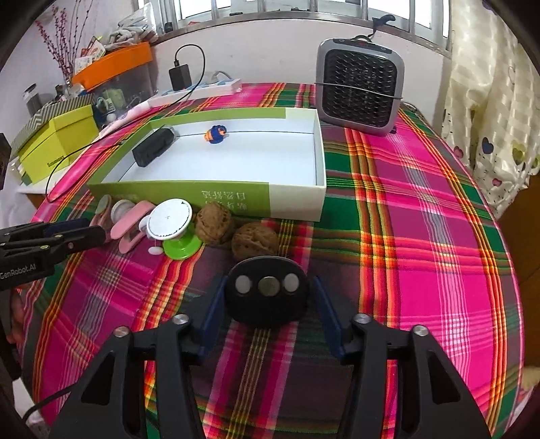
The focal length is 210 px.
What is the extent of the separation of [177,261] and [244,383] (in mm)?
96

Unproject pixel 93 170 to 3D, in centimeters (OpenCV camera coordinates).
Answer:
(-29.6, -9.5, 24.9)

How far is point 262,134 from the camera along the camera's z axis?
242mm

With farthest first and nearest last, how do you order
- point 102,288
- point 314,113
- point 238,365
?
point 314,113
point 102,288
point 238,365

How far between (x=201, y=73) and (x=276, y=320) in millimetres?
689

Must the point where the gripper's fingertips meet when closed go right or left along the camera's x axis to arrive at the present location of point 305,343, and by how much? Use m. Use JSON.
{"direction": "right", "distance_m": 0.020}

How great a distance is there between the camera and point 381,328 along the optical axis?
0.217ft

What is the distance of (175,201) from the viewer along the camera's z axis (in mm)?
135

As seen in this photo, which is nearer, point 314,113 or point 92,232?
point 92,232

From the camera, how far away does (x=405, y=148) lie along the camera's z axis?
0.230m

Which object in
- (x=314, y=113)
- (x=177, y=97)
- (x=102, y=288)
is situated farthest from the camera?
(x=177, y=97)

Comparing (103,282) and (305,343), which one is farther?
(103,282)

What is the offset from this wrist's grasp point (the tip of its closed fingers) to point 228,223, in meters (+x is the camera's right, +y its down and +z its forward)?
(-0.028, -0.039, 0.005)

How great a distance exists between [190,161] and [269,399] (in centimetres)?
23.3

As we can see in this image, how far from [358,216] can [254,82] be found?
549 mm

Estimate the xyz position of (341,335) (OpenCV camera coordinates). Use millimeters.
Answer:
(28, 41, 68)

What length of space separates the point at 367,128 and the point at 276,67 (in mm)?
399

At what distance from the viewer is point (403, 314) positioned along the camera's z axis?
106 millimetres

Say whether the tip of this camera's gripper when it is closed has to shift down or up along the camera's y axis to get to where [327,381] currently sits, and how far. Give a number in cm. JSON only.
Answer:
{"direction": "down", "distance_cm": 4.9}

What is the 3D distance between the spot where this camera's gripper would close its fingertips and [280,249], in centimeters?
2.5

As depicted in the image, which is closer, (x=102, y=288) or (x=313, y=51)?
(x=102, y=288)

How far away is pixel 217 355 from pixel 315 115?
0.816 ft

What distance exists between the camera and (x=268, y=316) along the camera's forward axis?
104 millimetres

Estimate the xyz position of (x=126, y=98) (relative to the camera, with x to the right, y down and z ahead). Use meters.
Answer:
(-0.428, -0.383, 0.423)

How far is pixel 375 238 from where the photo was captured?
14.3 centimetres

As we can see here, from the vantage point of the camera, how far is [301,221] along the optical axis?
6.14 inches

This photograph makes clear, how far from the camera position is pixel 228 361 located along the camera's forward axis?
9.8cm
